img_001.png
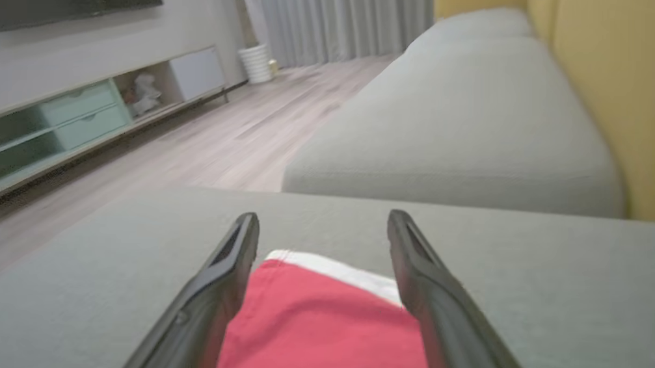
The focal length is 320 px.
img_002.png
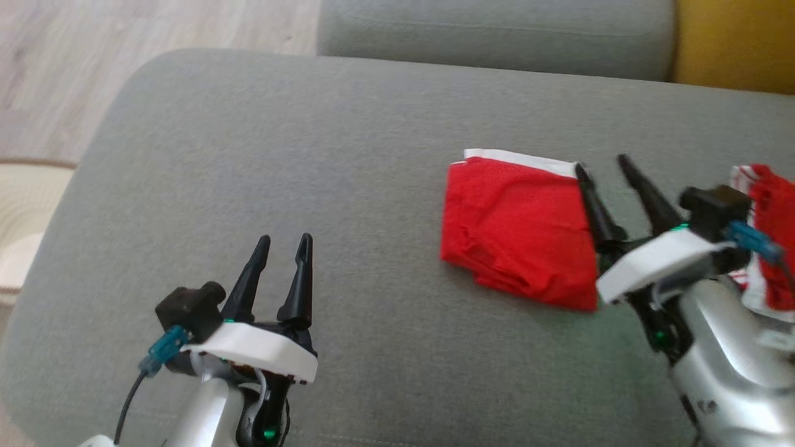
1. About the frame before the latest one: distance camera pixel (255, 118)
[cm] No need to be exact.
230
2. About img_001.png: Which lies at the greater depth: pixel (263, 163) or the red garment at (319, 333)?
pixel (263, 163)
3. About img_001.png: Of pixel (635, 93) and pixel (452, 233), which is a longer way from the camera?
pixel (635, 93)
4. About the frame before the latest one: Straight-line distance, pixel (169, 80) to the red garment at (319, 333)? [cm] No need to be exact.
273
